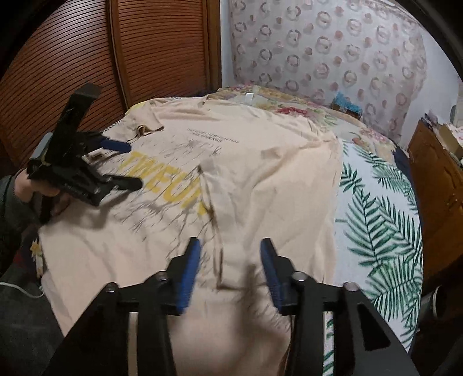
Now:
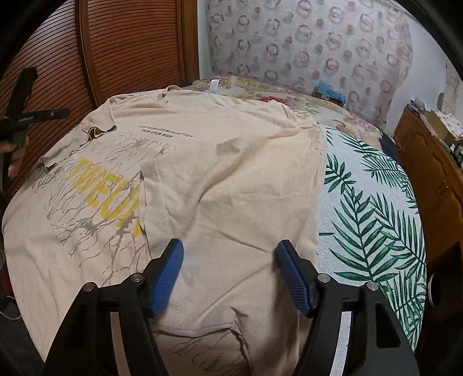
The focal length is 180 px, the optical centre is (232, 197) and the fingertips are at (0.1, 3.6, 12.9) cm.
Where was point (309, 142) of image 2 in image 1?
[330, 152]
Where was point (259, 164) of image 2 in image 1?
[293, 167]
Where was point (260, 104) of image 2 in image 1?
[288, 118]
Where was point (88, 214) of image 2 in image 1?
[149, 198]
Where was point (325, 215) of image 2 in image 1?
[341, 208]
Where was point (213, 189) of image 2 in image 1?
[262, 182]
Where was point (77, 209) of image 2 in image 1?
[137, 194]
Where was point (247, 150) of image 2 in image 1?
[285, 156]
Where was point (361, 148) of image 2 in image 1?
[371, 159]
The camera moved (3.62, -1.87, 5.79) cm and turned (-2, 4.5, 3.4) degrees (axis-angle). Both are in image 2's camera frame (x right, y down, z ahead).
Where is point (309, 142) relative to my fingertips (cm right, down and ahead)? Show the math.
Same point in image 1: (330, 152)
Lens distortion: too large to triangulate
Estimated depth ≈ 22.2 cm
Right of the camera ≈ 10.6 cm
Down from the camera ≈ -7.5 cm
From the fingertips = (right, down, depth) - fingertips = (10.6, -7.5, 22.2) - (0.1, 3.6, 12.9) = (10.5, -11.1, 9.3) cm
Between the fingers? no
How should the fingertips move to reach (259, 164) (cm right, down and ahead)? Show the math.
Same point in image 1: (293, 167)
Lens distortion: too large to triangulate
Estimated depth ≈ 18.9 cm
Right of the camera = (x - centre x) × depth / focal length = (259 - 232) × 18.9 / 180 = 2.8 cm
Down from the camera = (y - centre y) × depth / focal length = (164 - 197) × 18.9 / 180 = -3.5 cm
From the fingertips = (right, down, depth) - fingertips = (2.8, -3.5, 18.9) - (0.1, 3.6, 12.9) = (2.7, -7.1, 6.0) cm
Between the fingers? no
